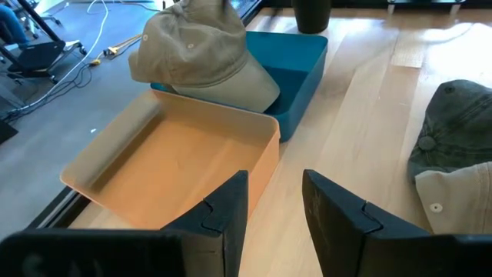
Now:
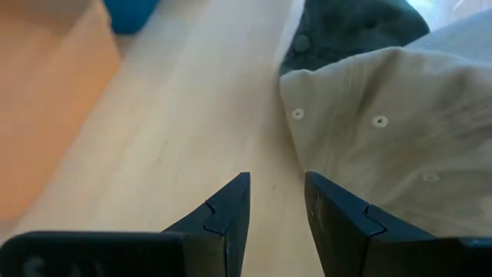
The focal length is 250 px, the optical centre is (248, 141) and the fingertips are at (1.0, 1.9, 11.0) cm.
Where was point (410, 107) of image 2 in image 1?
out of view
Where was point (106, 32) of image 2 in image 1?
[277, 145]
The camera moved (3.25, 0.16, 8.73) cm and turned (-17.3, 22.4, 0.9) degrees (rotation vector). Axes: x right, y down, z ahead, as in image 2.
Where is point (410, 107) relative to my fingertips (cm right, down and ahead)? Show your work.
In image 1: out of view, so can't triangulate
Depth by eye: about 15.9 cm
Right of the camera: about 10.5 cm
Down from the camera: about -2.2 cm
Offset = (right, down, depth) - fingertips = (10.5, -2.2, 15.9) - (1.0, 1.9, 11.0) = (9.5, -4.1, 4.9) cm
Would the fingertips close on that exact spot? no
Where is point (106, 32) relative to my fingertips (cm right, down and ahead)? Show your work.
In image 1: (277, 145)
Lens distortion: small
Corrected for the turn = (277, 145) rotated by (17.3, -22.4, -0.9) degrees = (175, 66)
Disparity in x = 175 - 106 = 69 px
Pixels from centre = 175 - 248 = -73 px
Depth = (focal length * move right - pixels from centre * move ahead) / disparity = (250 * 3.25 - (-73) * 8.73) / 69 = (812.5 - (-637.29)) / 69 = 1449.79 / 69 = 21.0 cm
Right of the camera: about -12.1 cm
Down from the camera: about -9.3 cm
Offset = (right, down, depth) - fingertips = (-12.1, -9.3, 21.0) - (1.0, 1.9, 11.0) = (-13.1, -11.2, 10.0) cm
Would the fingertips close on that exact spot? no
